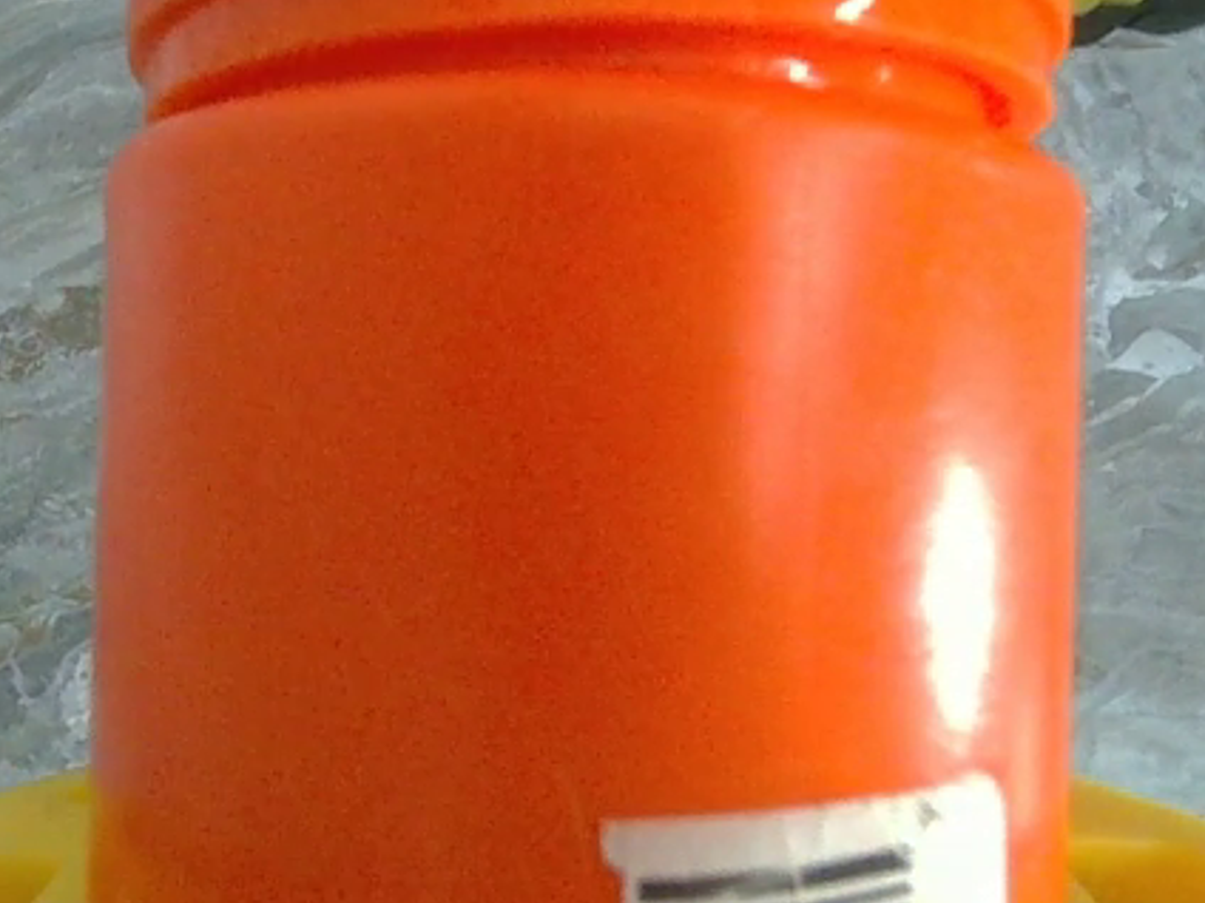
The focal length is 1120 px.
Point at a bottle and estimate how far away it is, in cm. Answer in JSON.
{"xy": [575, 407], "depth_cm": 4.7}
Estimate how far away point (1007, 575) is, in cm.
5.4
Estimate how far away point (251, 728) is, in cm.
5.1
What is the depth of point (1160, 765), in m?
0.304
